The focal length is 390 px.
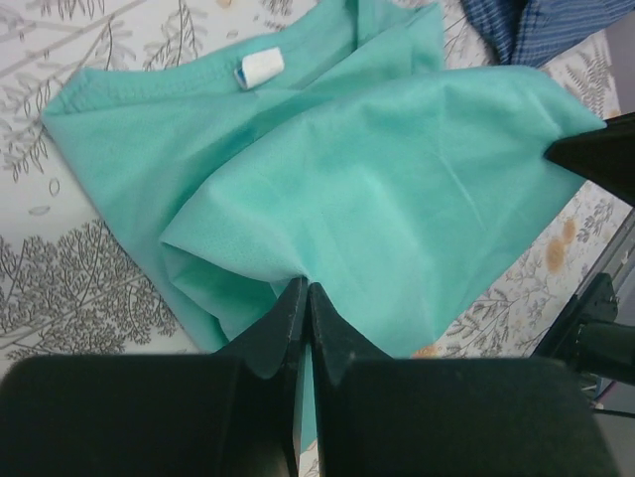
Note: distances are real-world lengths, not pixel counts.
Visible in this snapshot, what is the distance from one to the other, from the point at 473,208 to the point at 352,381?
21.2 cm

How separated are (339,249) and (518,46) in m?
0.28

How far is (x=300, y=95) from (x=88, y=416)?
0.22 m

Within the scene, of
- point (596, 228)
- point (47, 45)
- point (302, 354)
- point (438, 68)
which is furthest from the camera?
point (596, 228)

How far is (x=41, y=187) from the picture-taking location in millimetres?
172

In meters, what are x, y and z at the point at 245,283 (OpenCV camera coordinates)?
(-0.030, 0.020, 0.184)

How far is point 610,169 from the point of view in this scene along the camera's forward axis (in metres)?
0.20

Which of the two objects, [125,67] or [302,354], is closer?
[302,354]

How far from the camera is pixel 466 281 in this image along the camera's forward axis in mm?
228

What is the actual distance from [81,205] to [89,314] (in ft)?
0.17

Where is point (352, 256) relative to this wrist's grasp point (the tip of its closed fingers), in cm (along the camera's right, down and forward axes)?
(2.2, -1.1, 4.1)

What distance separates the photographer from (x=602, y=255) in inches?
19.29

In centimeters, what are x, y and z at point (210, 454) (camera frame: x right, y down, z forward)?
(-0.7, 1.6, 2.8)

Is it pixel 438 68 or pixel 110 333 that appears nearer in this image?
pixel 110 333

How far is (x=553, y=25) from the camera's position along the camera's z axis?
33.5 cm

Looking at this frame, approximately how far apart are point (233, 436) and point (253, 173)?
0.465 ft

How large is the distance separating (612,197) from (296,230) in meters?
0.52

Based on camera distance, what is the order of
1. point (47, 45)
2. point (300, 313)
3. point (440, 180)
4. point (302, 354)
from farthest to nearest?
point (440, 180), point (47, 45), point (300, 313), point (302, 354)

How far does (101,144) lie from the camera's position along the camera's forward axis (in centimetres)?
17.9

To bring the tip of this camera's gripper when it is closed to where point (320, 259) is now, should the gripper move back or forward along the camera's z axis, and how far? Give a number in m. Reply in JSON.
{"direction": "forward", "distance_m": 0.026}

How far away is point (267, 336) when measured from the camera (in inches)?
3.54

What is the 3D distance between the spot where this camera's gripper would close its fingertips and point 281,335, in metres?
0.06

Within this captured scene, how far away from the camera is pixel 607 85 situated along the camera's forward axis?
0.48 meters

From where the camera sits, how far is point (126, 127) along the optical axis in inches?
7.20

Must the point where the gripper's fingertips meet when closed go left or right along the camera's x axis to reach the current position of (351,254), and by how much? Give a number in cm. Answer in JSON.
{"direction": "right", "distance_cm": 2.2}

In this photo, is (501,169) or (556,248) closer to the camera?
(501,169)

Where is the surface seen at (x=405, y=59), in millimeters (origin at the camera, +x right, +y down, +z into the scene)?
(64, -122, 259)
